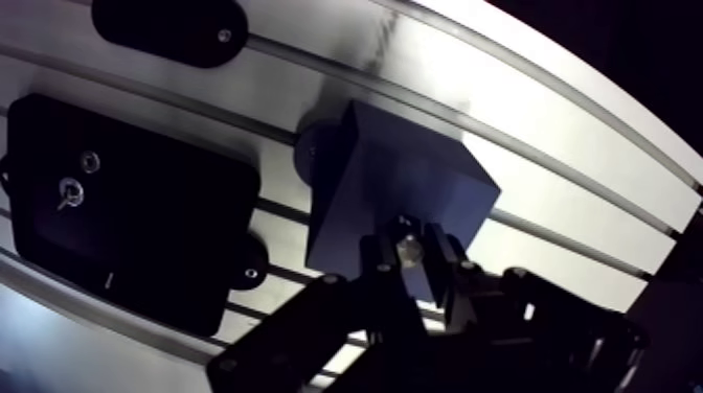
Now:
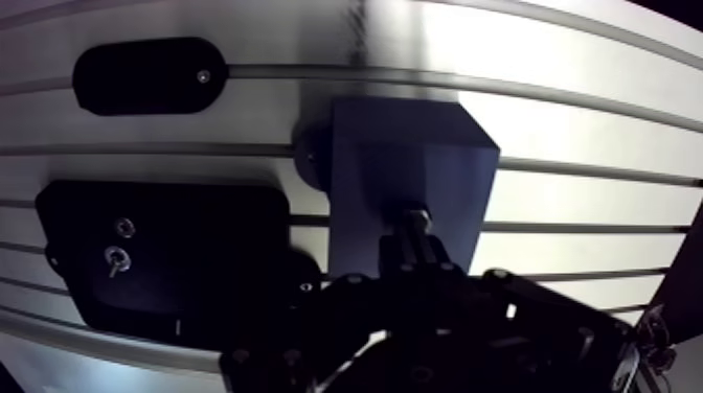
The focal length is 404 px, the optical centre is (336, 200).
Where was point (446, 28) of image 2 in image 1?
[460, 66]
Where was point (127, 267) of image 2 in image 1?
[77, 203]
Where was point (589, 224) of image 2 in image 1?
hidden
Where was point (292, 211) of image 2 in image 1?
[261, 195]
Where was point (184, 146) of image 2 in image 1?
[178, 99]
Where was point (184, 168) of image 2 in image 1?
[170, 121]
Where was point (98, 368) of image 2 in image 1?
[12, 300]
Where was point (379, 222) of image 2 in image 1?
[357, 220]
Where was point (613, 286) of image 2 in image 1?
hidden
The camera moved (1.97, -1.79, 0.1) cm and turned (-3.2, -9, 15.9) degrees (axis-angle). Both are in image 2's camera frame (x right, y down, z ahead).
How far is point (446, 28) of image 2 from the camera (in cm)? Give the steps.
Match in image 1: (460, 66)
Lens distortion: too large to triangulate
Depth by eye ~ 20.3 cm
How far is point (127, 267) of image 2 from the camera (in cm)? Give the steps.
Match in image 1: (77, 203)
Lens distortion: too large to triangulate
Depth by eye ~ 28.5 cm
